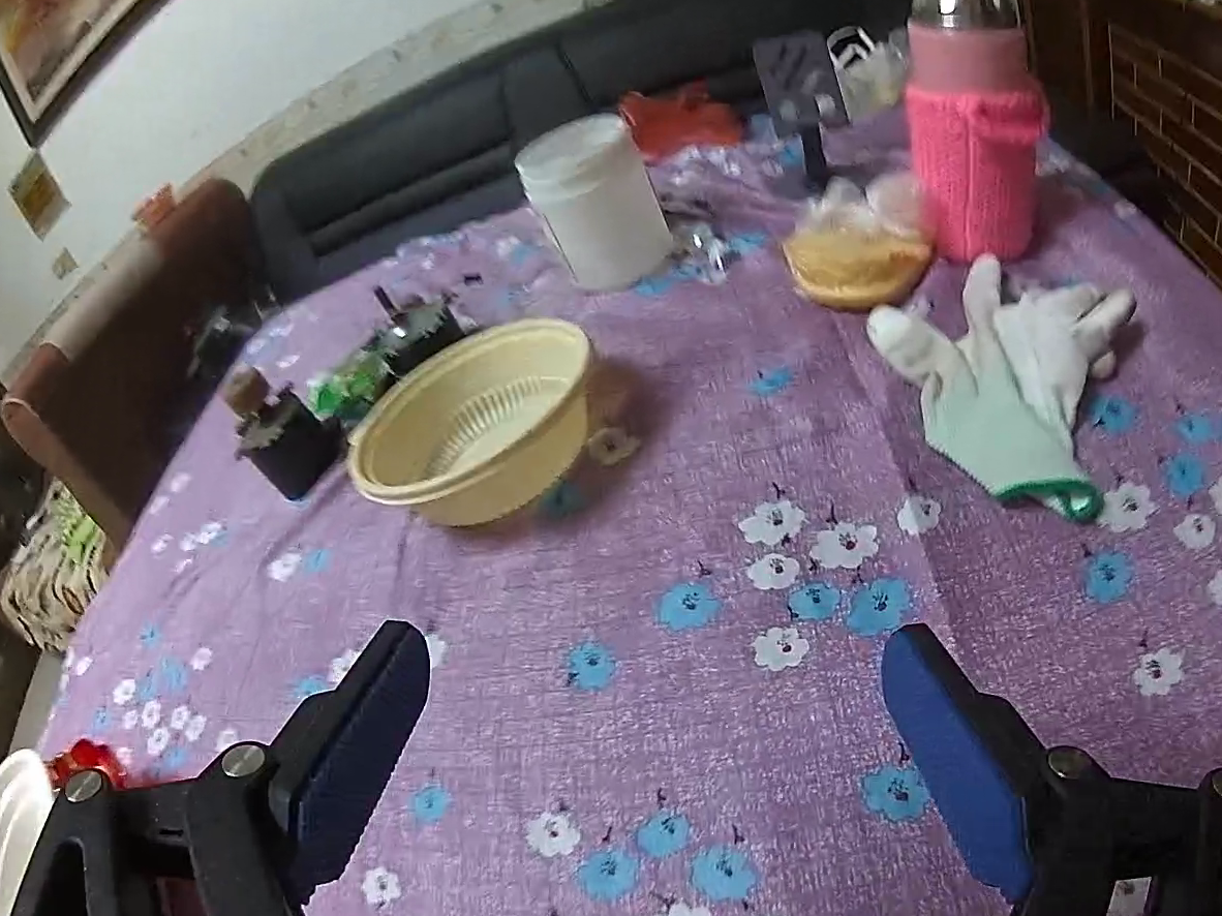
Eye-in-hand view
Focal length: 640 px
Turning the picture a quarter turn clockwise, is the pink knitted bottle located at <976, 109> then above or below the white jar?
a) below
b) above
Answer: a)
Suppose a person claims the pink knitted bottle located at <976, 109> is closer to the lens than the white jar. Is that person wrong or right?
a) right
b) wrong
Answer: a)
If arms enter from the left and right edges of the photo and the nearer arm always does the grasp, should the left arm take the pink knitted bottle located at <976, 109>?
a) yes
b) no
Answer: b)
Sorting items by how far they are from the camera, closest first, does the pink knitted bottle located at <976, 109> come after the white jar?
a) yes
b) no
Answer: b)
